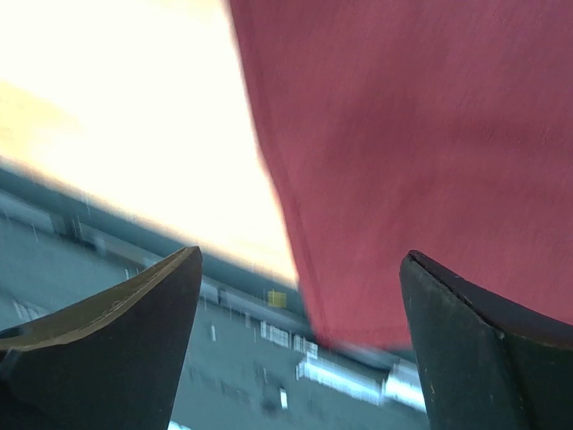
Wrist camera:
please estimate depth for the napkin at (x=489, y=139)
Measure in centimetres.
about 19.6cm
What's the length of the vector from the napkin at (x=489, y=139) to pixel (x=486, y=299)? Measure in centimetres.
about 12.9cm
Camera distance of pixel (x=162, y=351)? Measure in centimetres.
about 11.2cm
Which one is less deep in the scene, pixel (x=307, y=163) or pixel (x=14, y=297)?
pixel (x=307, y=163)
